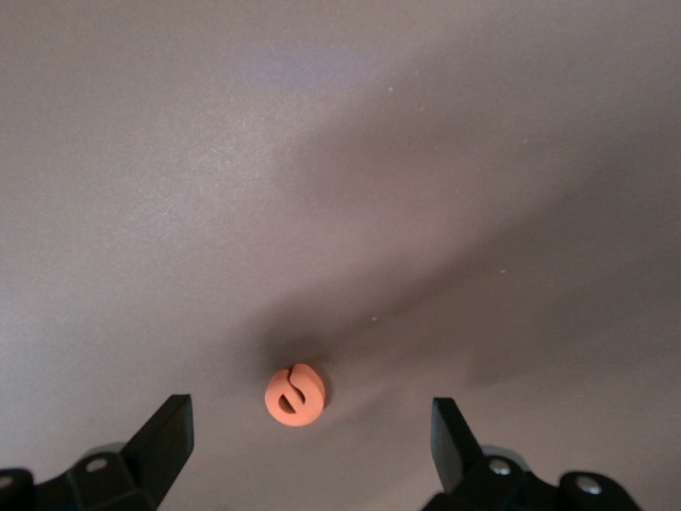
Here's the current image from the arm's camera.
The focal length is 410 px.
**Which is closest to the camera between the point at (332, 159) and the point at (363, 437)?**
point at (332, 159)

**Need to know if the point at (263, 64) is further from the camera than the point at (197, 412). True or false?**
false

**For this image, determine the depth of the point at (660, 30). In meters, please.**
0.139

**If I'm looking through this camera, how far away is the point at (548, 181) (meters)?**
0.155

